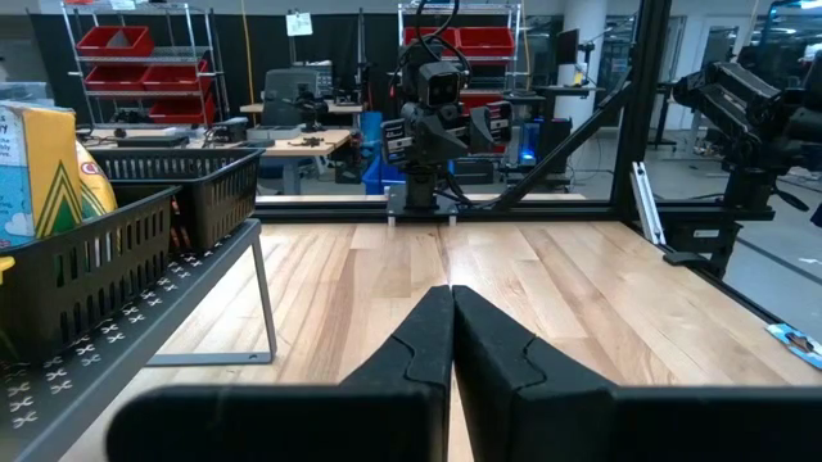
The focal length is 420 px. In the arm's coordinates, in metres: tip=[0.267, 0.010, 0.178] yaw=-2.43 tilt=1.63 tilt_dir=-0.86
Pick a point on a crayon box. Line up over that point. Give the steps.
Crayon box: pixel (46, 167)
Where the gripper would land: below the image
Gap right in the image ≈ -0.174 m
Gap up in the image ≈ 0.086 m
Image right, in the arm's axes = (cos(yaw), sin(yaw)) = (cos(-2.43), sin(-2.43)) = (-0.757, -0.653)
Image up, in the arm's axes = (-sin(yaw), cos(yaw)) = (0.653, -0.757)
Move = gap right × image right + gap up × image up = -0.174 × (-0.757, -0.653) + 0.086 × (0.653, -0.757) = (0.188, 0.049) m
New position = tip + move = (0.267, 0.010) + (0.188, 0.049) = (0.455, 0.059) m
Distance to move = √(0.188² + 0.049²) = 0.194 m
Lined up before moving (within 0.02 m)? 0.194 ≥ 0.02, so no
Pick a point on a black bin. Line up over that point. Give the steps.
Black bin: pixel (89, 277)
Where the gripper would land: below the image
Gap right in the image ≈ -0.152 m
Gap up in the image ≈ 0.067 m
Image right, in the arm's axes = (cos(yaw), sin(yaw)) = (cos(-2.43), sin(-2.43)) = (-0.757, -0.653)
Image up, in the arm's axes = (-sin(yaw), cos(yaw)) = (0.653, -0.757)
Move = gap right × image right + gap up × image up = -0.152 × (-0.757, -0.653) + 0.067 × (0.653, -0.757) = (0.159, 0.049) m
New position = tip + move = (0.267, 0.010) + (0.159, 0.049) = (0.426, 0.059) m
Distance to move = √(0.159² + 0.049²) = 0.166 m
Lined up before moving (within 0.02 m)? 0.166 ≥ 0.02, so no
